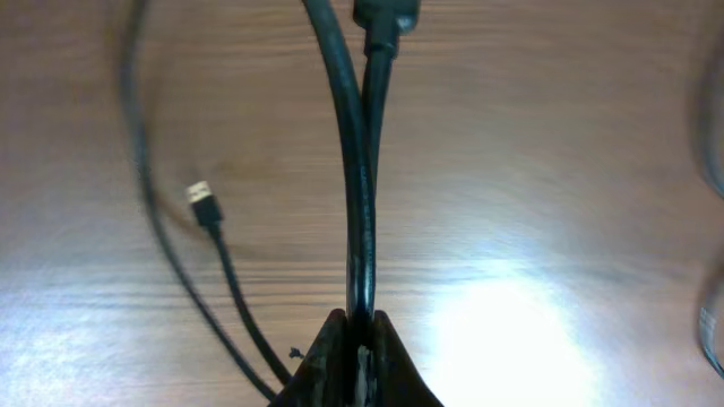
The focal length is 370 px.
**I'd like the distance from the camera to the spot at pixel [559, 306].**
About 29.6 centimeters from the camera.

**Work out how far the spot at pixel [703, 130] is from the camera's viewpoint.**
It's roughly 26.3 centimeters from the lens.

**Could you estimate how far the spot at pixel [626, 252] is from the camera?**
The spot at pixel [626, 252] sits about 28.7 centimeters away.

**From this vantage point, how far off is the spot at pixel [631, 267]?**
I'd estimate 29.1 centimeters.

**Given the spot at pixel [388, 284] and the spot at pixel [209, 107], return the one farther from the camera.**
The spot at pixel [388, 284] is deeper.

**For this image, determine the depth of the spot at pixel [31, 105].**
About 22.7 centimeters.

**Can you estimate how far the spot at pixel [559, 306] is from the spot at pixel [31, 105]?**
40.1 centimeters

